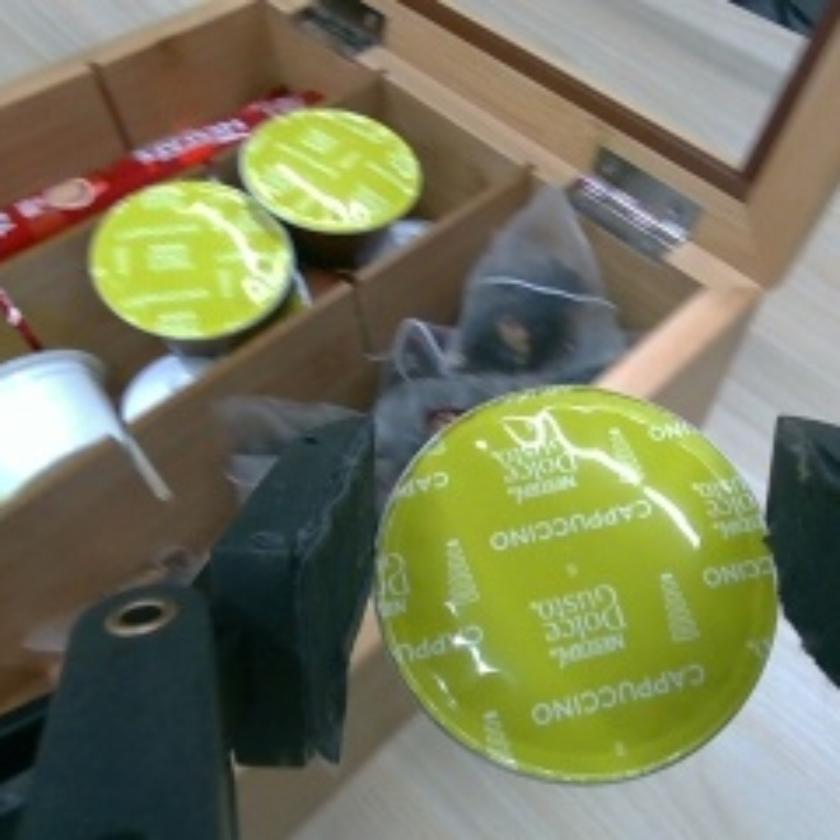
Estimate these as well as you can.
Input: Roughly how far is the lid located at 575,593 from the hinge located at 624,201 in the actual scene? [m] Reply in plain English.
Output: The vector from the lid located at 575,593 to the hinge located at 624,201 has a length of 0.172 m.
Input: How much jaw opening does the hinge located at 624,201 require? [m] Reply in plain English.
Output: A grasp on the hinge located at 624,201 requires a jaw opening of about 0.019 m.
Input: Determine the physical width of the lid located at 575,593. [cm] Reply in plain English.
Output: The lid located at 575,593 has a width of 4.3 cm.
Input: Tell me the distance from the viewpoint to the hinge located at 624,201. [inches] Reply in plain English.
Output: Measured from the camera, the hinge located at 624,201 is 9.0 in away.
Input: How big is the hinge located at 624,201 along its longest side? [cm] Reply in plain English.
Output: In real life, the hinge located at 624,201 is about 3.7 cm long.
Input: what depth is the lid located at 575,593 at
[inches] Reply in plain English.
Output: The distance between the lens and the lid located at 575,593 is 3.1 in.
